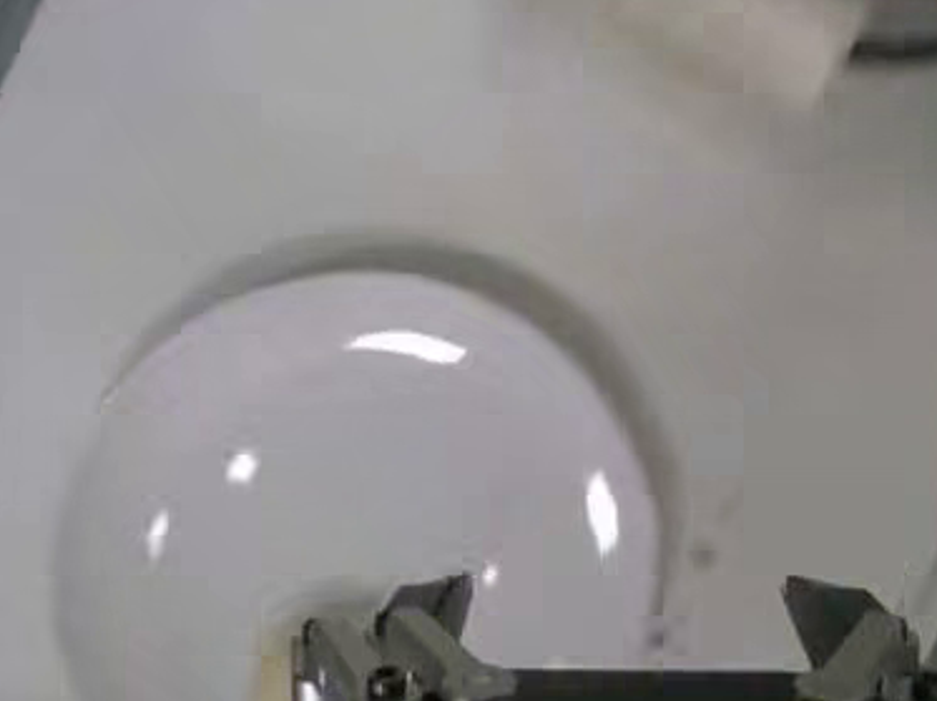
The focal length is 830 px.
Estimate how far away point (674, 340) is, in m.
0.488
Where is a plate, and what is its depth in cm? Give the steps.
Location: (362, 440)
Endpoints: (76, 685), (596, 389)
Size in pixels = √((596 - 76)² + (685 - 389)²) = 598 px
Actual size ≈ 31.0 cm
Distance from the camera = focal length · actual size / size in pixels = 830 · 31.0 / 598 = 43.0 cm
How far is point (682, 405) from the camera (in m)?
0.492
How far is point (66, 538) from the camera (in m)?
0.416
